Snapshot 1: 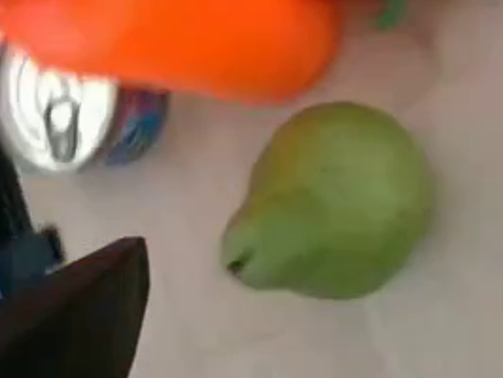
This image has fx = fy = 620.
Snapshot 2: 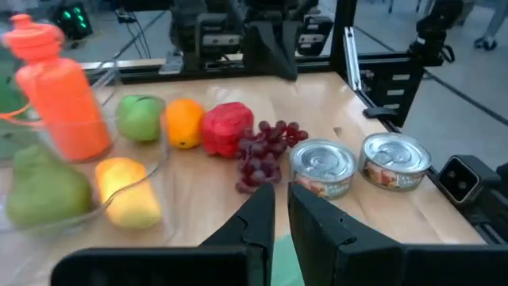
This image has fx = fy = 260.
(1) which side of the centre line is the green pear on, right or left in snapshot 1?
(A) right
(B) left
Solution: (A) right
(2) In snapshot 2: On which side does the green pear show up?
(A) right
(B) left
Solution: (B) left
